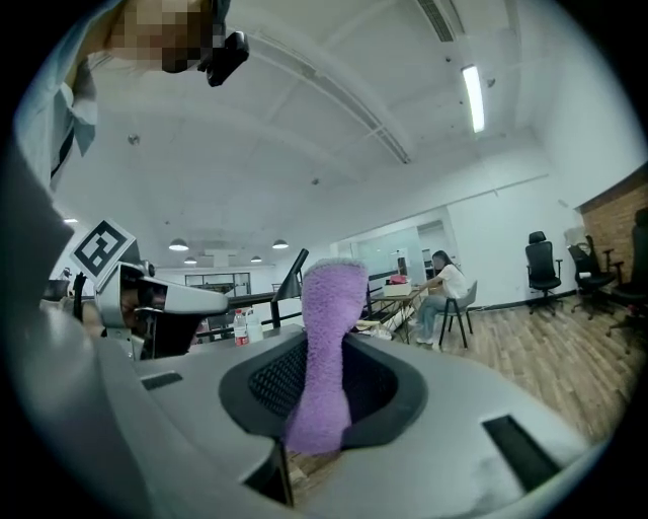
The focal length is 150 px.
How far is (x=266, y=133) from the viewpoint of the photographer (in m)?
2.07

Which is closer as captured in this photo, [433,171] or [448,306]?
[448,306]

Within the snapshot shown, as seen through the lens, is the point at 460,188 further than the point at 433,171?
No

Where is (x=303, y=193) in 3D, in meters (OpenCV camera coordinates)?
(-0.659, -1.836, 4.221)

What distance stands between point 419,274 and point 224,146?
6.01 metres

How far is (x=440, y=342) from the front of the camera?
1.54 m

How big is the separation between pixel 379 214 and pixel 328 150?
189.7 centimetres

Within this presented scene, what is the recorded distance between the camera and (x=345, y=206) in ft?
14.05

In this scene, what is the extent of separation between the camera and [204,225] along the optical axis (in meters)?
4.34

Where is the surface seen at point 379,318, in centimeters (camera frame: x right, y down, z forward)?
(88.9, 104.7, 235.3)

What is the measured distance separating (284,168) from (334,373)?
12.458 feet

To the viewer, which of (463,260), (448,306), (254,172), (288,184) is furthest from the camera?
(288,184)

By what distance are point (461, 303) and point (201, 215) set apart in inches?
243.67

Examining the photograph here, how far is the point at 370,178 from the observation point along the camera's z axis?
3.68 metres

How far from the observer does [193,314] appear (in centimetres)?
11.8

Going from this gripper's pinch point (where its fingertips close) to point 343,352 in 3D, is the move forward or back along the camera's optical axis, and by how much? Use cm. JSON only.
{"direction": "back", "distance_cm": 1.9}

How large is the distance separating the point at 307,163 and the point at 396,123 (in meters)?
1.97

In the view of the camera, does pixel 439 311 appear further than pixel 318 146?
No

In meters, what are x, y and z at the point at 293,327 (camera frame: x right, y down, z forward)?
(-0.244, 0.536, 1.057)

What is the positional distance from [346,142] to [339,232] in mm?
2459

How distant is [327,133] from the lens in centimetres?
234.1

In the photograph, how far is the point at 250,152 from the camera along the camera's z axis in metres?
2.45

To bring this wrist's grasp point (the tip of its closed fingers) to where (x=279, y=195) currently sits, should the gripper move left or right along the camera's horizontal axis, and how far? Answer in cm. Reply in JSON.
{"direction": "left", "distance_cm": 130.8}

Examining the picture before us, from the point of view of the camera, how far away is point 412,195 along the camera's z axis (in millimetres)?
2964

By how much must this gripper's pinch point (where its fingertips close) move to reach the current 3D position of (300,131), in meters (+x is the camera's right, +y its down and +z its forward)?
(-0.446, -2.261, 2.122)

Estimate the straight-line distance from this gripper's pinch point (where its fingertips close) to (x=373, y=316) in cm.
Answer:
230.2

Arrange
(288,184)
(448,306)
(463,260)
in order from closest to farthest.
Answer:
(448,306), (463,260), (288,184)
